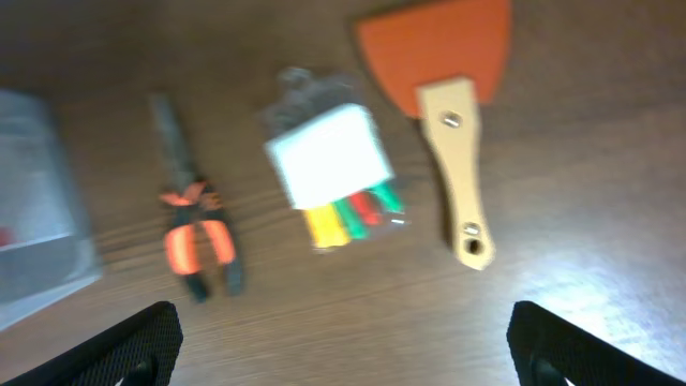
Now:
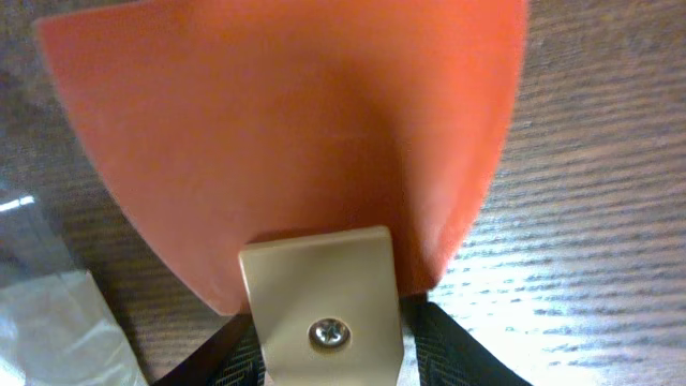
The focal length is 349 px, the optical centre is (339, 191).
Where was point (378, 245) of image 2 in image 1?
[469, 77]
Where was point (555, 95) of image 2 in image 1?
[526, 25]
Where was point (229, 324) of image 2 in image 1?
on the gripper
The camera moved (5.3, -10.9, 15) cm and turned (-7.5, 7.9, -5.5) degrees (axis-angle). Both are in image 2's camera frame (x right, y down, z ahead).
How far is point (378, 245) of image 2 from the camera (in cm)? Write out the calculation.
Same point in image 1: (469, 77)
Lens distortion: small
Corrected for the turn = (469, 77) rotated by (7.5, -7.9, 5.5) degrees = (434, 41)
Parallax in y = 41 - 245 = -204 px
Pixels from centre = 41 - 191 = -150 px
Depth = (focal length * move down - pixels from centre * move ahead) / parallax = (349 * (-10.9) - (-150) * 15) / (-204) = (-3804.1 - (-2250)) / (-204) = -1554.1 / (-204) = 7.6 cm
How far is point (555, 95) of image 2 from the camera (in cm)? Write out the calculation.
Same point in image 1: (526, 25)
Lens distortion: small
Corrected for the turn = (526, 25) rotated by (7.5, -7.9, 5.5) degrees = (495, -4)
Parallax in y = -4 - 95 = -99 px
Pixels from centre = -4 - 191 = -195 px
Depth = (focal length * move down - pixels from centre * move ahead) / parallax = (349 * (-10.9) - (-195) * 15) / (-99) = (-3804.1 - (-2925)) / (-99) = -879.1 / (-99) = 8.9 cm
